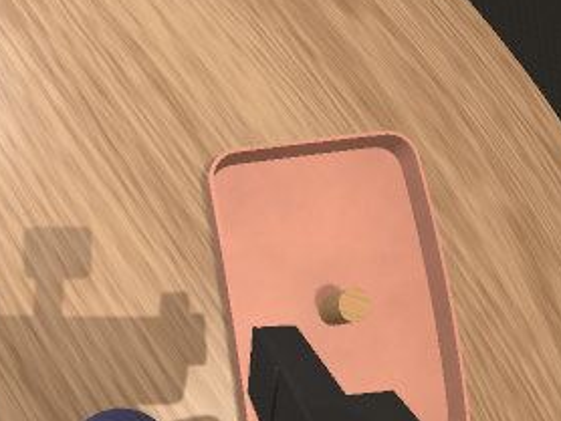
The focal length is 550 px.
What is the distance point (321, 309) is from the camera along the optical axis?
35.6 centimetres

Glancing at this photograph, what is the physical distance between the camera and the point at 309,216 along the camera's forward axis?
0.38 m

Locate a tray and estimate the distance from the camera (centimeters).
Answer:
[327, 244], 37.6 centimeters

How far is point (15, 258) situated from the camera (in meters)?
0.33

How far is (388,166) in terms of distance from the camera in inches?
15.80

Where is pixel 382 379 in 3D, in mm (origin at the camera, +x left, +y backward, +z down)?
(-73, -361, 112)

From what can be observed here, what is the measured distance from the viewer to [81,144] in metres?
0.36

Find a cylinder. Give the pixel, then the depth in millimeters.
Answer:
(344, 307), 324 millimeters

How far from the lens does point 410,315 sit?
1.235 ft

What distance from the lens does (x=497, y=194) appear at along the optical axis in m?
0.42

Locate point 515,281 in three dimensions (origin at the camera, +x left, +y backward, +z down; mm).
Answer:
(-186, -406, 52)

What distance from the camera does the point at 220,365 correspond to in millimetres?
343
